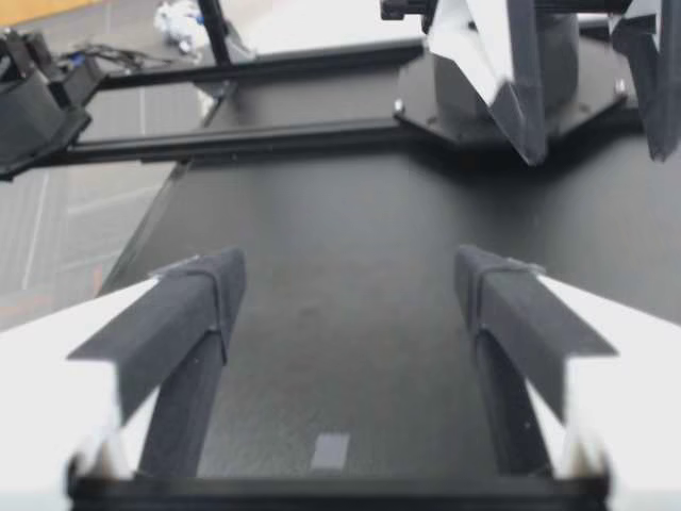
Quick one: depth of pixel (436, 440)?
377 millimetres
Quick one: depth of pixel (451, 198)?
548 millimetres
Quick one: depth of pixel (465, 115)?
591 millimetres
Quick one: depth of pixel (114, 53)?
840 millimetres
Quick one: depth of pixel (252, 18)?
808 millimetres
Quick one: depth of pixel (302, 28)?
816 millimetres
